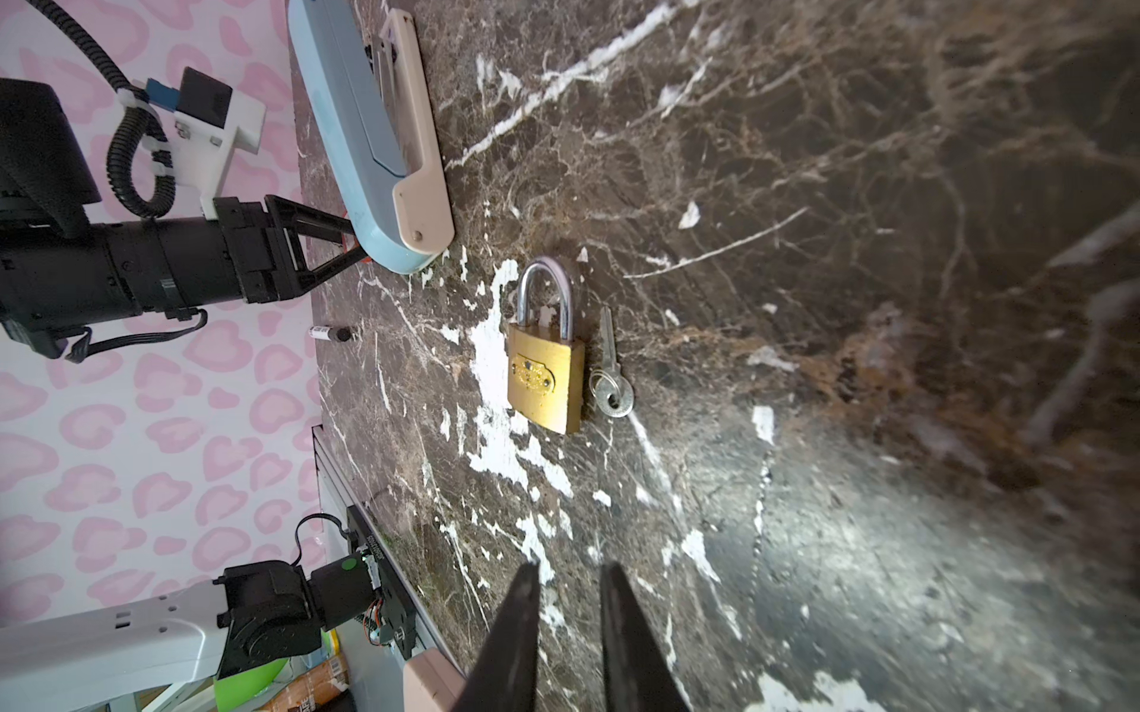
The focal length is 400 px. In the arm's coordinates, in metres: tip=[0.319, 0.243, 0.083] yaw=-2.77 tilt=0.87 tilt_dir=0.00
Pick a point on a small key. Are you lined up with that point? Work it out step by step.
Small key: at (609, 369)
Spot straight below the gripper: (714, 481)
Offset right in the picture ≈ -0.048 m
Offset up in the picture ≈ 0.032 m
Picture right, in the arm's axes = (cos(yaw), sin(yaw)) = (cos(-2.77), sin(-2.77)) = (-0.932, -0.363)
Picture up, in the arm's axes = (-sin(yaw), cos(yaw)) = (0.363, -0.932)
Move = offset right * picture right + offset up * picture up = -0.048 * (-0.932, -0.363) + 0.032 * (0.363, -0.932) = (0.056, -0.012) m
Target = tip + move = (0.319, 0.243) + (0.056, -0.012) = (0.375, 0.231) m
Length of the move = sqrt(0.056^2 + (-0.012)^2) = 0.057 m
Lined up (within 0.02 m)? 0.057 >= 0.02, so no
